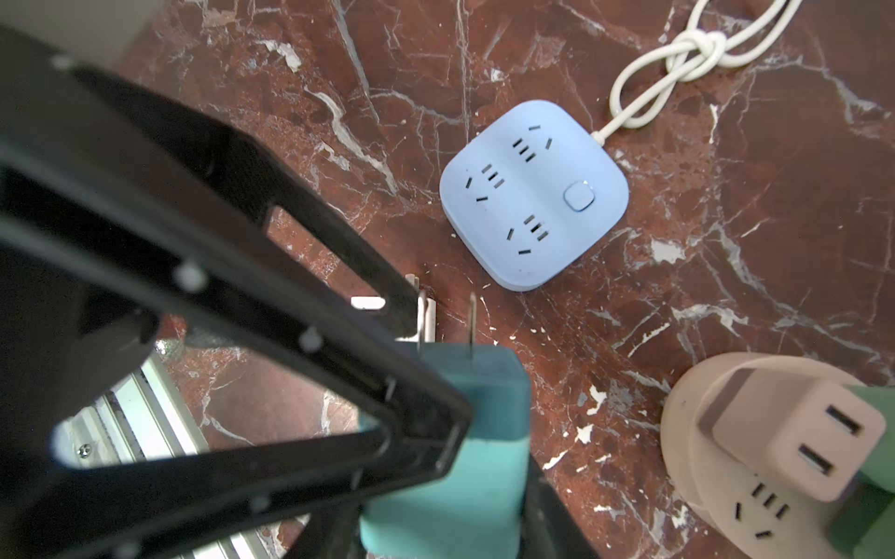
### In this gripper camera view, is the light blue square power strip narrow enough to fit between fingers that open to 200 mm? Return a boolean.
True

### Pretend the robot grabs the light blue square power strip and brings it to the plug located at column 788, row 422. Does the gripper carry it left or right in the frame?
Right.

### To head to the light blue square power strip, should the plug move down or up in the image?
Up.

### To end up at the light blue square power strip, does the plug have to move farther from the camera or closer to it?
Farther.

